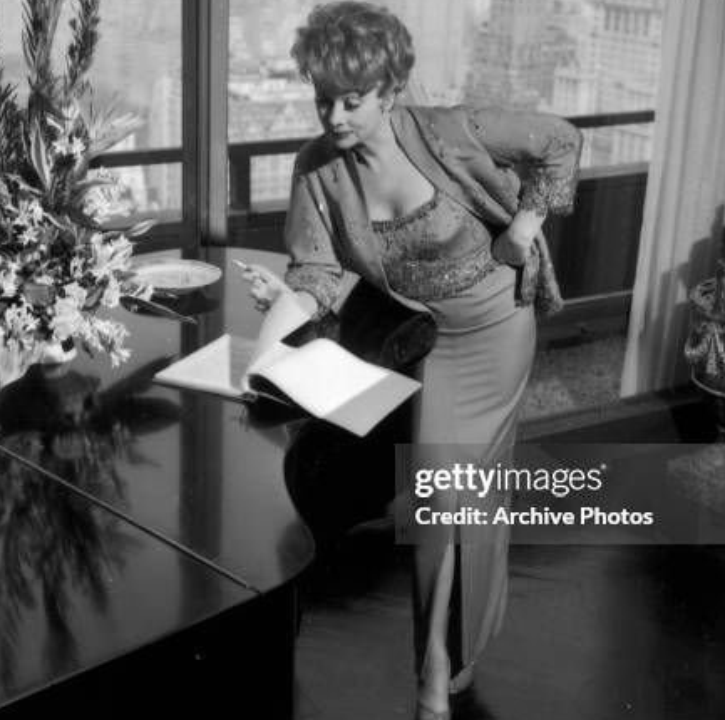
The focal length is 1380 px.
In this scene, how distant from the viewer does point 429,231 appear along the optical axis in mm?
2811

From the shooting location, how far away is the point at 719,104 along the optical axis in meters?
4.17

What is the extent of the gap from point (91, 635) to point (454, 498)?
4.18ft

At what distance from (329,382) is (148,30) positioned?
1.73m

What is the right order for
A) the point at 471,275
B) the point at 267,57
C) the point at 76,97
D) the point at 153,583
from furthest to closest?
1. the point at 267,57
2. the point at 471,275
3. the point at 76,97
4. the point at 153,583

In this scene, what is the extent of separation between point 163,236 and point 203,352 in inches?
58.2

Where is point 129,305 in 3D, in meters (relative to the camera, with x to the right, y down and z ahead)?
(-0.49, -0.11, 2.89)

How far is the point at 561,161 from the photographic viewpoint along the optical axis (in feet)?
9.26

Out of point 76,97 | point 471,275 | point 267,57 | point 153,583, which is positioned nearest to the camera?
point 153,583

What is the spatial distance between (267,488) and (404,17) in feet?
6.65

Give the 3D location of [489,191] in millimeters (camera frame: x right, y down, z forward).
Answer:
(261, -346, 2848)

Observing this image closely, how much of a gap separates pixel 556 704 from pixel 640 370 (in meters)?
1.53

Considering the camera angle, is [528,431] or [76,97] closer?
[76,97]

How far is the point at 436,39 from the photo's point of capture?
3833mm

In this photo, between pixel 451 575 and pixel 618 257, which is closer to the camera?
pixel 451 575

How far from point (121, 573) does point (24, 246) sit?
815mm

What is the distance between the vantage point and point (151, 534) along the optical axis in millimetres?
1960

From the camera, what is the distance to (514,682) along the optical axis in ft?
10.6

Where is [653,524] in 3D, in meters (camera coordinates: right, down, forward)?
(0.87, 0.49, 4.20)

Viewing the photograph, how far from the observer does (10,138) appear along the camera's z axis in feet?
7.93

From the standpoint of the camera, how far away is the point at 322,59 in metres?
2.53

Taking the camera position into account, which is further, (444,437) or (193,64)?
(193,64)

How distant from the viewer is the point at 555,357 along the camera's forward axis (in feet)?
14.6
